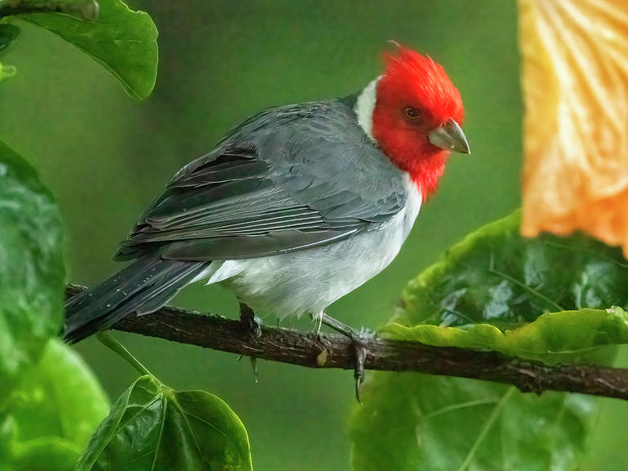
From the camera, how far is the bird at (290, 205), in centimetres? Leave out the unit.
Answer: 51.5
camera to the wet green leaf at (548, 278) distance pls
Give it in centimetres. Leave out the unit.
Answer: 42.7
